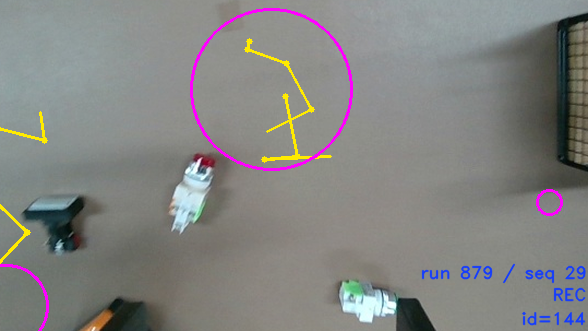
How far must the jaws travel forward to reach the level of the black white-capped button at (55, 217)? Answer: 275 millimeters
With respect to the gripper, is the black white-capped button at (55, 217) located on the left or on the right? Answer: left
